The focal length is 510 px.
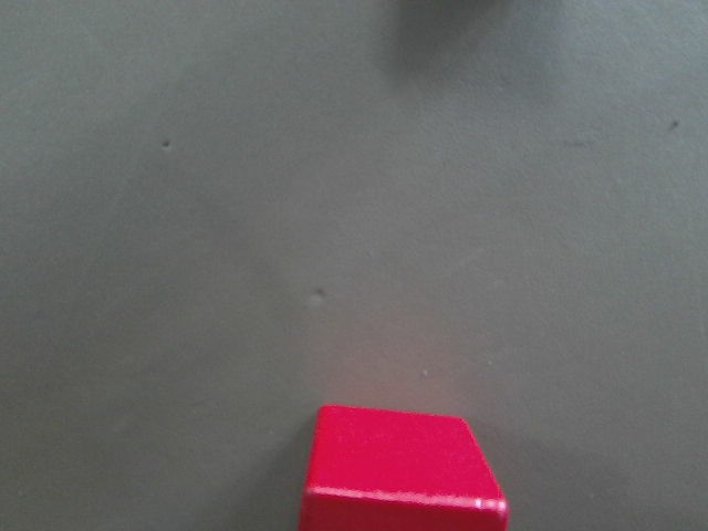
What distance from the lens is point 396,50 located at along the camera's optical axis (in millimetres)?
153

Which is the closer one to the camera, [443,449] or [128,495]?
[443,449]

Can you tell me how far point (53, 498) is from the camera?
170mm

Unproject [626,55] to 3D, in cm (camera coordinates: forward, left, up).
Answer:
(15.3, -8.1, 6.4)

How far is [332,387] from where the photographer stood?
0.166 meters

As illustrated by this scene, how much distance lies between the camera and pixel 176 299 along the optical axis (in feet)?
0.531

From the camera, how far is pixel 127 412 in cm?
16.7

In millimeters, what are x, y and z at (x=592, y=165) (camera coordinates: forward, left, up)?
(157, -73, 32)

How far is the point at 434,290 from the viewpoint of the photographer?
162mm

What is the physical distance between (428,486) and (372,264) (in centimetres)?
6.6

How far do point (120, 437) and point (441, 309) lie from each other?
112 mm

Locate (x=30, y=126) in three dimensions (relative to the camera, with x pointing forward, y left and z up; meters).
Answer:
(0.155, 0.098, 0.043)

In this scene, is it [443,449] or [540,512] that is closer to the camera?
[443,449]

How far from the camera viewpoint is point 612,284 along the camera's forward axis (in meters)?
0.162

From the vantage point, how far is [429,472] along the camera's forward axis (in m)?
0.129

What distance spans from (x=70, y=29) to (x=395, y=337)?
135 mm

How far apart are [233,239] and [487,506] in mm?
102

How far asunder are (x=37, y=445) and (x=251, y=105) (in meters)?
0.130

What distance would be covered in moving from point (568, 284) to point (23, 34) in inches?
7.15

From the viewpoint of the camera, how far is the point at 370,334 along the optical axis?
164 mm
